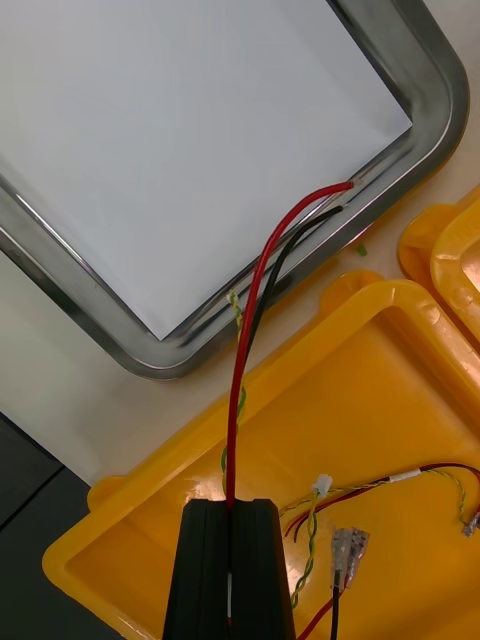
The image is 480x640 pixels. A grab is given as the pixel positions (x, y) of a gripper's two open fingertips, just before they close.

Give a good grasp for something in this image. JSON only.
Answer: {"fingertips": [[216, 359], [316, 221]]}

